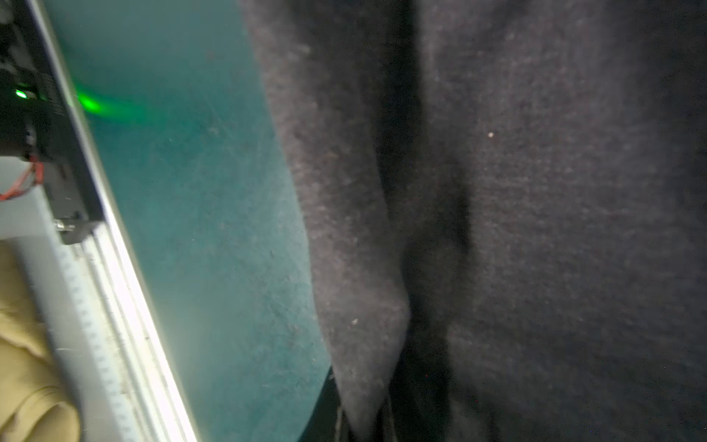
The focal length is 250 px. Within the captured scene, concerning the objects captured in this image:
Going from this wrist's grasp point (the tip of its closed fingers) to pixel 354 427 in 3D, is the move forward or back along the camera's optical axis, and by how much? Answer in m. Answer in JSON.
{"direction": "back", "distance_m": 0.031}

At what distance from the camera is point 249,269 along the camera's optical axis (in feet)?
0.442

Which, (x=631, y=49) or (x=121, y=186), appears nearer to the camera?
(x=631, y=49)

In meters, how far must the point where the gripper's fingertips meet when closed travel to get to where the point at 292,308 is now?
0.044

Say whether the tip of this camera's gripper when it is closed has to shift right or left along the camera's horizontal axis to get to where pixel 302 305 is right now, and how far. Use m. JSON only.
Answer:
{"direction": "left", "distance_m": 0.026}

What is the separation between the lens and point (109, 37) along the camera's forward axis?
162 millimetres

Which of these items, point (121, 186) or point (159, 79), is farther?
point (121, 186)

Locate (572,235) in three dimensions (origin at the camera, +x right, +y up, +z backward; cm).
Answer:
(5.7, -0.4, -6.5)

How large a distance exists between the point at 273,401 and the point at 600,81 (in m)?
0.184

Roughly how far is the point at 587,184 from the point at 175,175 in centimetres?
19.2

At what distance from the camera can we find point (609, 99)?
0.188ft

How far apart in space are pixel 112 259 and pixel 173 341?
0.289 feet

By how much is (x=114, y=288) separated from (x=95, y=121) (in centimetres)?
12.6

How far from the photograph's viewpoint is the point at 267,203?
123mm

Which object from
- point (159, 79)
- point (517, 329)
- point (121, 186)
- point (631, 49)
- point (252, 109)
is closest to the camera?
point (631, 49)

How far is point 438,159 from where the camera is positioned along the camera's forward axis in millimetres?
75

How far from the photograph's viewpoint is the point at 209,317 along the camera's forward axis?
0.157m

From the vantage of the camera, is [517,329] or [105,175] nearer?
[517,329]

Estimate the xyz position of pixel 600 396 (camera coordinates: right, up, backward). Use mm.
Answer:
(70, -47, -70)

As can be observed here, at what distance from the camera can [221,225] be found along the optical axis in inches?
5.51

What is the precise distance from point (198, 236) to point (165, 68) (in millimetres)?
92

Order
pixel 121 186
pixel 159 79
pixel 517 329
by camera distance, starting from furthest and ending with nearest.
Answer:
pixel 121 186, pixel 159 79, pixel 517 329

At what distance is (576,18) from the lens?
0.188 feet

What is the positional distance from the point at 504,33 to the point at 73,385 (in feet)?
1.585

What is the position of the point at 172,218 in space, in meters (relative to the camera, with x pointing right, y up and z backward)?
(-0.117, 0.000, -0.159)

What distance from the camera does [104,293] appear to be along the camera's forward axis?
22.1cm

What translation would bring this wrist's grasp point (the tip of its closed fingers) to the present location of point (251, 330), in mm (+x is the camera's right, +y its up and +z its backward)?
(-59, -9, -46)
